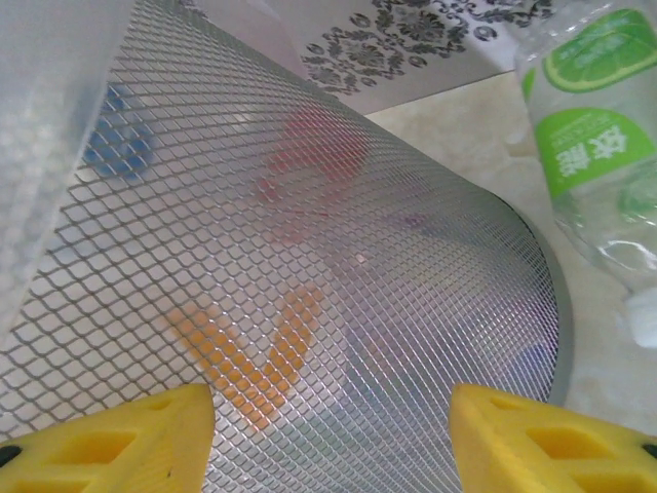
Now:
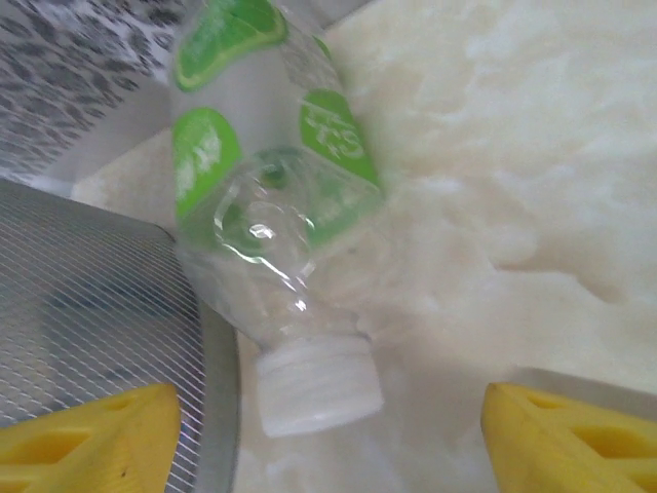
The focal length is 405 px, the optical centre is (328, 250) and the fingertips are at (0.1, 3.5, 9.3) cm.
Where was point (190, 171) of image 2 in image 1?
[584, 156]
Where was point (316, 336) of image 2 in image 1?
out of view
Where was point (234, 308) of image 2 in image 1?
[616, 258]
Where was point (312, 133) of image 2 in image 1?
out of view
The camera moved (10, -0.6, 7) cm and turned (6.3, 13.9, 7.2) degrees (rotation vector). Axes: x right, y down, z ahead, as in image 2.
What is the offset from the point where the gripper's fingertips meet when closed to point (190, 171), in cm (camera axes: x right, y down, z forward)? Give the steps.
In image 1: (584, 156)
Lens distortion: small
Without the rotation = (584, 156) rotated by (-6.3, -13.9, -7.2) degrees = (450, 188)
Parallax in x = 450 − 190 = 260 px
Pixels from centre = 450 − 328 = 122 px
Depth = (focal length × move right − pixels from centre × move ahead) ÷ parallax = (405 × 10 − 122 × 7) ÷ 260 = (4050 − 854) ÷ 260 = 3196 ÷ 260 = 12.3 cm
Right of the camera = (x − centre x) × depth ÷ focal length = (190 − 328) × 12.3 ÷ 405 = -4.2 cm
Down from the camera = (y − centre y) × depth ÷ focal length = (171 − 250) × 12.3 ÷ 405 = -2.4 cm
From the fingertips = (right, down, depth) − fingertips = (-4.2, -2.4, 12.3) − (0.1, 3.5, 9.3) = (-4.3, -5.9, 3.0) cm
If I closed now, would that point be between the fingertips? no
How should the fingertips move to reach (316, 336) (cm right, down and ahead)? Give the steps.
In image 1: out of view, so can't triangulate
Depth ≈ 10.1 cm
Right of the camera = (x − centre x) × depth ÷ focal length = (316 − 328) × 10.1 ÷ 405 = -0.3 cm
Down from the camera = (y − centre y) × depth ÷ focal length = (336 − 250) × 10.1 ÷ 405 = 2.1 cm
From the fingertips = (right, down, depth) − fingertips = (-0.3, 2.1, 10.1) − (0.1, 3.5, 9.3) = (-0.4, -1.4, 0.8) cm
If I closed now, would that point be between the fingertips? maybe
